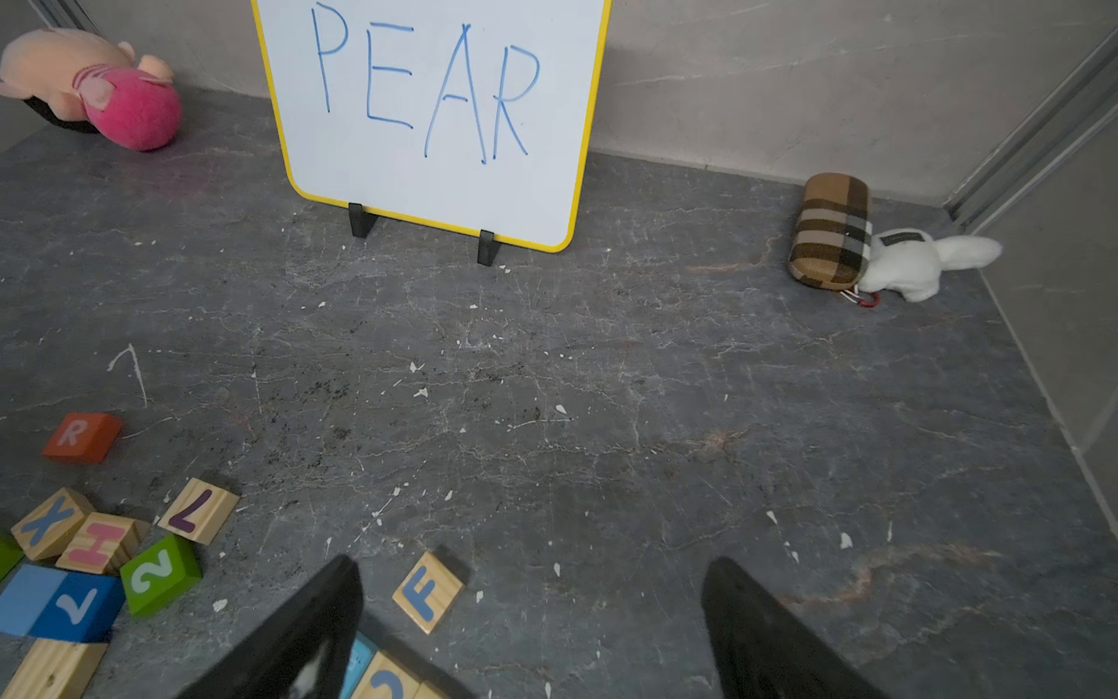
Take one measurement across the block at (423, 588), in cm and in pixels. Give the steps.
True size ≈ 3.0 cm
Edges: (407, 576), (448, 607)
Size in pixels = √((448 − 407)² + (607 − 576)²) = 51 px
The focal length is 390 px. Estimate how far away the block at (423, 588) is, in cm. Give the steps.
Distance = focal length × true size / size in pixels = 390 × 3.0 / 51 = 22.9 cm
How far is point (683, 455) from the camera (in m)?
0.293
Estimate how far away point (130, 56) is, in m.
0.483
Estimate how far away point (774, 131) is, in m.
0.465
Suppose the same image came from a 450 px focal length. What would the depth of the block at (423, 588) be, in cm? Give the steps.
Distance = focal length × true size / size in pixels = 450 × 3.0 / 51 = 26.5 cm
